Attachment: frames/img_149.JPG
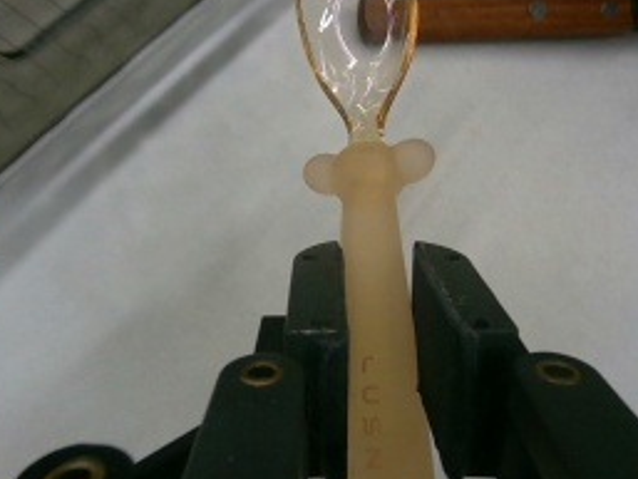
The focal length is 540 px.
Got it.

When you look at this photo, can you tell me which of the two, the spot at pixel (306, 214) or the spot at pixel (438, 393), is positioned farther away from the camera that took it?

the spot at pixel (306, 214)

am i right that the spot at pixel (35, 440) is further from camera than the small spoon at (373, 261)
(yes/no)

yes

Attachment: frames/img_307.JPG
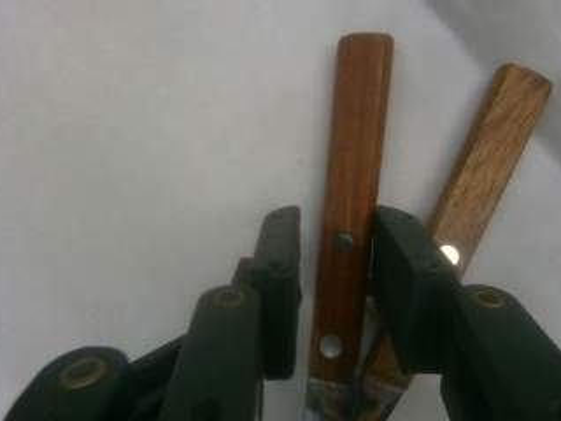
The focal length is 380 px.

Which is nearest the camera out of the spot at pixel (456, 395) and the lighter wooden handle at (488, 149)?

the spot at pixel (456, 395)

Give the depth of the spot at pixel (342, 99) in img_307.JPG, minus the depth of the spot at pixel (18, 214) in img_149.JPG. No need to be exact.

-49 mm

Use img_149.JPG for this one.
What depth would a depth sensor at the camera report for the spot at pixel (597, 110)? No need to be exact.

189 mm

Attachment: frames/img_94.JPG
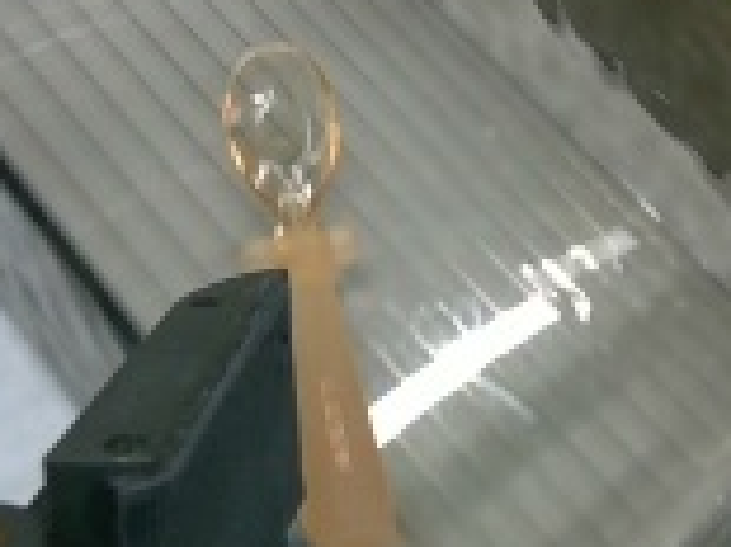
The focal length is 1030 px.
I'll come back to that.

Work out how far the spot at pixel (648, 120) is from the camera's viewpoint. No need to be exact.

264 mm

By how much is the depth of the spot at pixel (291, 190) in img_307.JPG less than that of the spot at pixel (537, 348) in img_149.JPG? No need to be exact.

38 mm

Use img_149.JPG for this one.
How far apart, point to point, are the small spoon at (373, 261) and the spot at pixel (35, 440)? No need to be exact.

106 mm

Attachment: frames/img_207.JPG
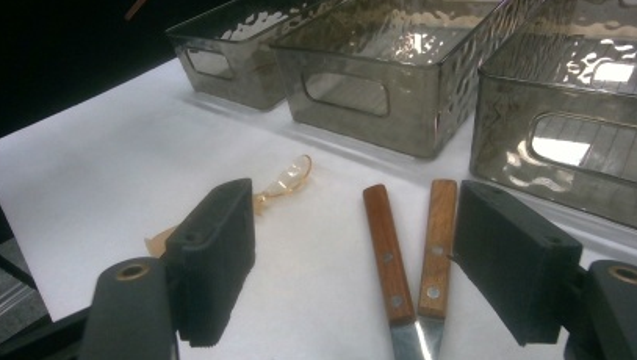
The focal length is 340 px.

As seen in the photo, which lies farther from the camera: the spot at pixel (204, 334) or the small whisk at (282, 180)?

the small whisk at (282, 180)

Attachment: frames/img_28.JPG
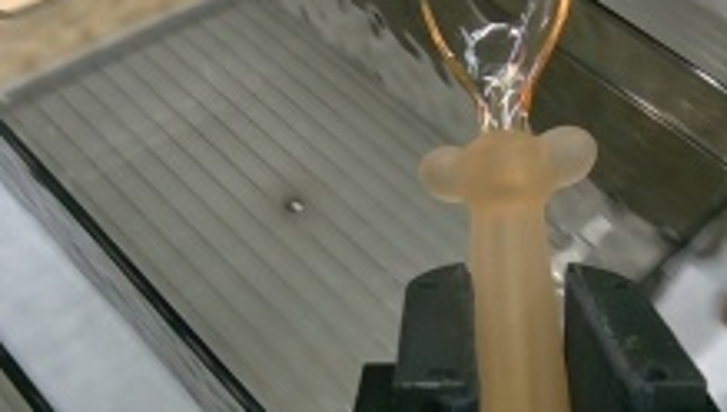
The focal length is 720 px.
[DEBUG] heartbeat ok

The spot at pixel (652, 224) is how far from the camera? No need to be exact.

246 mm

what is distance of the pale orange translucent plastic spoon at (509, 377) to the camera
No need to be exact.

84 mm

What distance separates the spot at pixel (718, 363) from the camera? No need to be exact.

250 mm

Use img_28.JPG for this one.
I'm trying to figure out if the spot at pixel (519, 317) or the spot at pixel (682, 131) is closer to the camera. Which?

the spot at pixel (519, 317)

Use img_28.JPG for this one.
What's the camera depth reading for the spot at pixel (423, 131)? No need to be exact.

321 mm

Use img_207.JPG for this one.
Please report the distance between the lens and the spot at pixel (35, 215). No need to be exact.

303 mm

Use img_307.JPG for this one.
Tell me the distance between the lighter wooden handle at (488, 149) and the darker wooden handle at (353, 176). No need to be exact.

39 mm

